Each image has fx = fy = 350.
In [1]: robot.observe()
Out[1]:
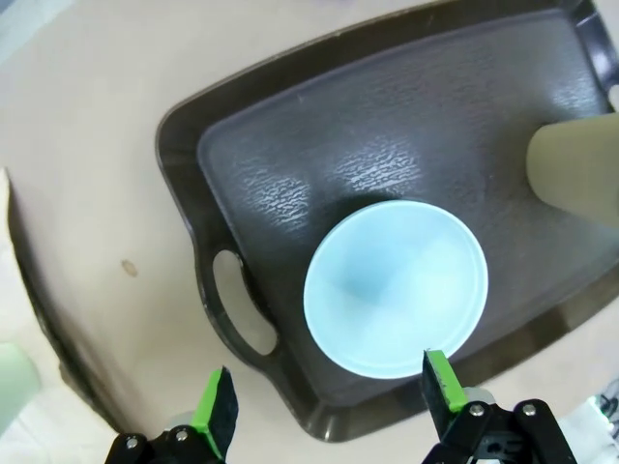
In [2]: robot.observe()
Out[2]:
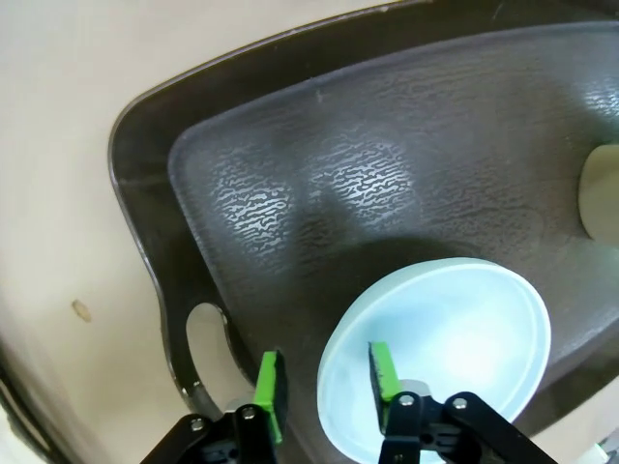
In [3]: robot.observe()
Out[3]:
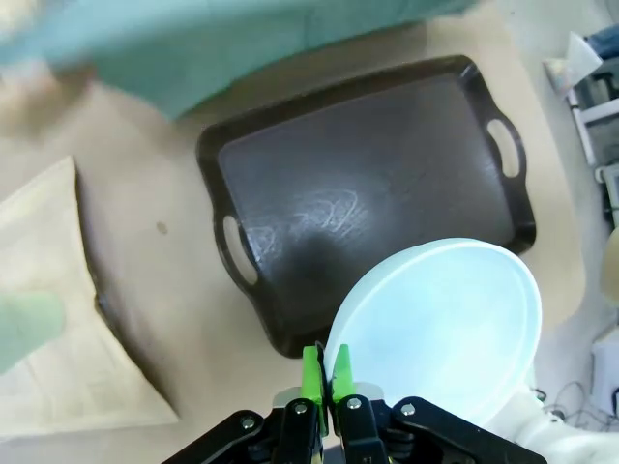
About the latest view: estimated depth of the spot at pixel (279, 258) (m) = 0.419
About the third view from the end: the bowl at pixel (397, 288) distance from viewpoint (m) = 0.215
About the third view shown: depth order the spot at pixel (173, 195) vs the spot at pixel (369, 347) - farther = spot at pixel (173, 195)
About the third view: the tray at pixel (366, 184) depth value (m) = 0.433
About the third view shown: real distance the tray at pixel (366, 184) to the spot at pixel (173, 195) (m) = 0.238
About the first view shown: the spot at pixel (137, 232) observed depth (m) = 0.242
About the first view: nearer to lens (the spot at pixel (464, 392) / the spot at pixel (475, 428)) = spot at pixel (475, 428)
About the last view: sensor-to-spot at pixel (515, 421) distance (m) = 0.458
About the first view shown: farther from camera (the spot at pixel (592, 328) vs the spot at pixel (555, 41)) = spot at pixel (592, 328)
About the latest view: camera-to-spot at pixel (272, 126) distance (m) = 0.415
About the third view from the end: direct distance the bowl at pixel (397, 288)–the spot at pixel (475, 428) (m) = 0.134
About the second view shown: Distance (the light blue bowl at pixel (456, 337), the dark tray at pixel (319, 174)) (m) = 0.102
